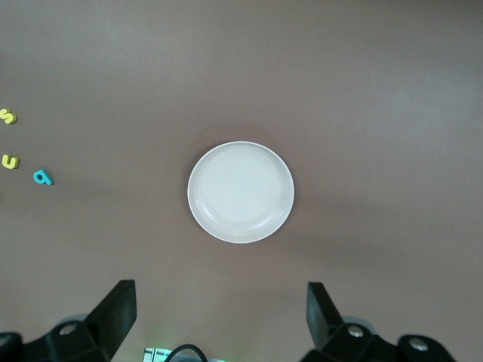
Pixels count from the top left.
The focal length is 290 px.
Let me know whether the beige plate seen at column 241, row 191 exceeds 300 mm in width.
No.
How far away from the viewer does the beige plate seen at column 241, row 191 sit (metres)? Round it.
0.56 m.
